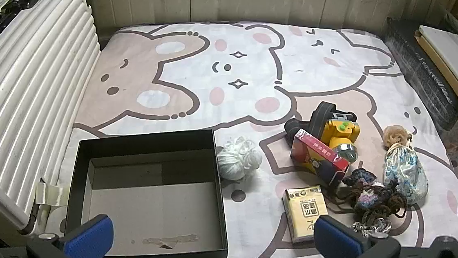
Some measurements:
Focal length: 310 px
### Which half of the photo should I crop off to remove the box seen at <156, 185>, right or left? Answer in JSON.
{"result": "left"}

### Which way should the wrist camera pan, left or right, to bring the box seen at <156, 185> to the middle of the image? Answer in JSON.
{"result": "left"}

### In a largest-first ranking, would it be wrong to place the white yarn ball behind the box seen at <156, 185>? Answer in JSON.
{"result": "no"}

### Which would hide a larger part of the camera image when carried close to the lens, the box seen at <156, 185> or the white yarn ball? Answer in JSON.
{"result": "the box"}

